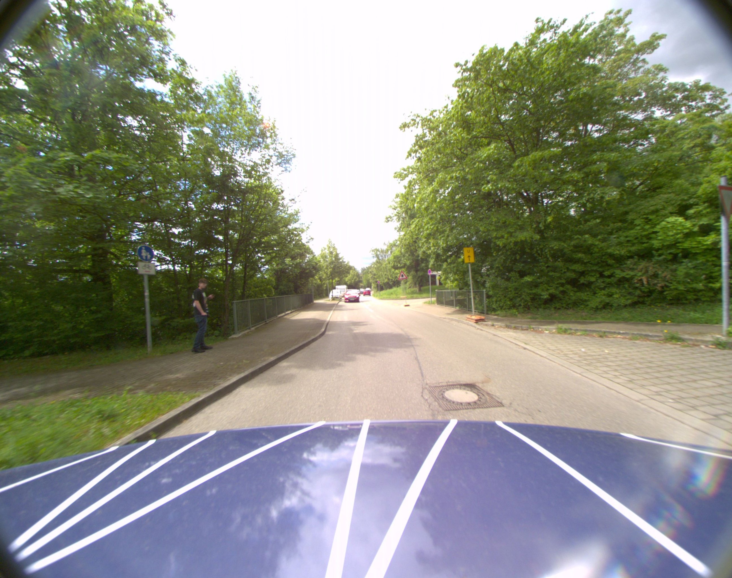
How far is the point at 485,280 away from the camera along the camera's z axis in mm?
12015

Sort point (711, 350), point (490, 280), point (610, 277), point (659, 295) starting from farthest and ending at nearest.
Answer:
point (490, 280)
point (610, 277)
point (659, 295)
point (711, 350)

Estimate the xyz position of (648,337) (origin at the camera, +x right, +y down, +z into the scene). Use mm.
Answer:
(6625, 1078, 6060)

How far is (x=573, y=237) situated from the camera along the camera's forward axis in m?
9.43

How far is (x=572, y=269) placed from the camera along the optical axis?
30.5 ft

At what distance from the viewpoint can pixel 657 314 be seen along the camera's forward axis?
7.74m

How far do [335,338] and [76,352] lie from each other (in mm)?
7368

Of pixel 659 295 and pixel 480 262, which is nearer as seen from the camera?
pixel 659 295

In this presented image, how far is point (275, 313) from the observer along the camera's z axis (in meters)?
13.4

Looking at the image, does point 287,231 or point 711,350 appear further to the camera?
point 287,231

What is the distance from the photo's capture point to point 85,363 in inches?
258

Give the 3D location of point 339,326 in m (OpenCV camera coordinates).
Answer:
(-1.27, 1.58, 11.81)

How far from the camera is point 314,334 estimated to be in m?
9.10

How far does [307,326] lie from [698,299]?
1287 cm

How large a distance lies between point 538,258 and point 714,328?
4.41 meters

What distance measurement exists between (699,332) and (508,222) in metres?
5.30

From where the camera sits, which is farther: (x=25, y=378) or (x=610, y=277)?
(x=610, y=277)

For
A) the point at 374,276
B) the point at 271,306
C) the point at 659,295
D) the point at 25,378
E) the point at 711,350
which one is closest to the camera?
the point at 711,350

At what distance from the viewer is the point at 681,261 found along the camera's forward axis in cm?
806

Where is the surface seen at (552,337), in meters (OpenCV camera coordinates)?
(5.25, 1.30, 7.30)

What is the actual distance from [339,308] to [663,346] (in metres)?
19.7

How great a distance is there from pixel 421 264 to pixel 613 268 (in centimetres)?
2852

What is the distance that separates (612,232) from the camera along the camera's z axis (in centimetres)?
975
